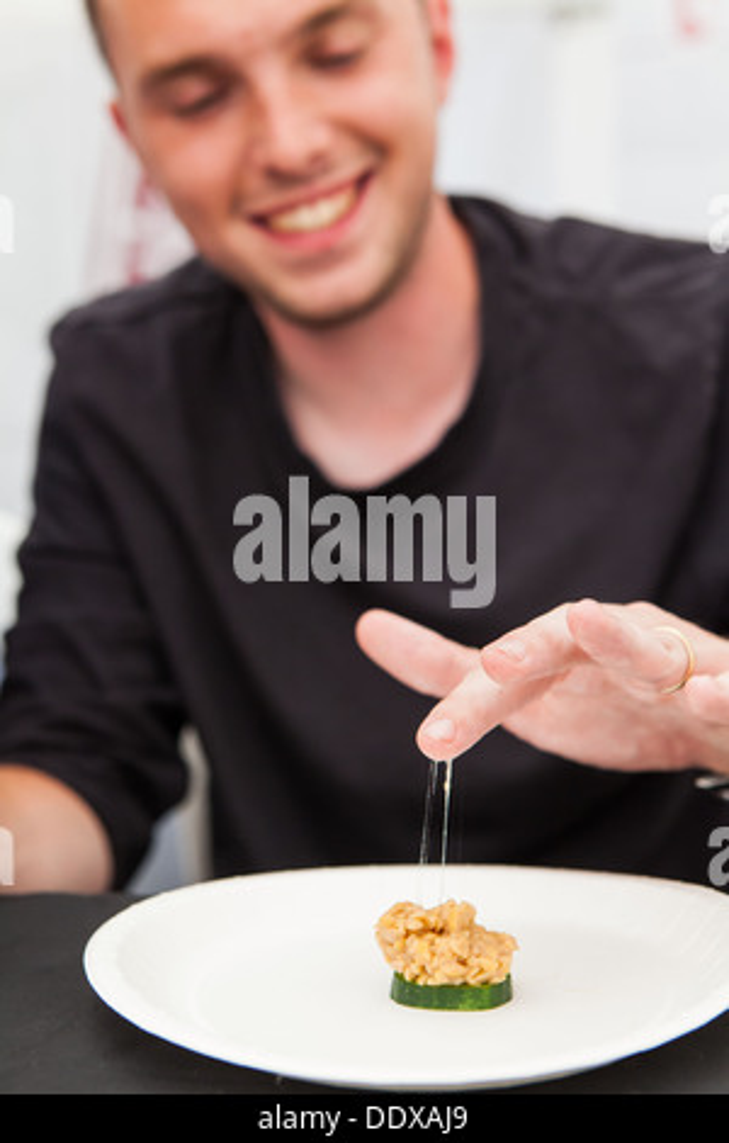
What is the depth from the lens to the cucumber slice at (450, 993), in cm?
73.5
